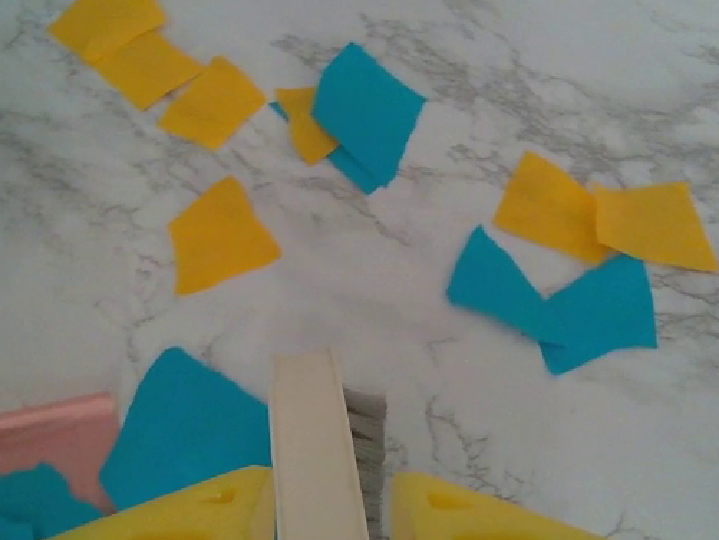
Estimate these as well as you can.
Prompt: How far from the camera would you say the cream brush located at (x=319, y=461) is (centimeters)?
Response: 8.8 centimeters

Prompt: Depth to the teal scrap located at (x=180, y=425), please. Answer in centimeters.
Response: 23.5 centimeters

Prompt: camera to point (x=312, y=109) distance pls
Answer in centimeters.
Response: 29.8 centimeters

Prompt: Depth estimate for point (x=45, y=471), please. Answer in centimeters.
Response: 22.1 centimeters

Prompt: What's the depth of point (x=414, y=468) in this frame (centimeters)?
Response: 24.1 centimeters

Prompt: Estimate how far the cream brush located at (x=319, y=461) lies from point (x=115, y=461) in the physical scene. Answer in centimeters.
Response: 17.5 centimeters

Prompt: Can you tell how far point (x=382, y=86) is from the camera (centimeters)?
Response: 30.9 centimeters

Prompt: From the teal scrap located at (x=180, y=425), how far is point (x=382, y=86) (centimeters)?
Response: 20.1 centimeters

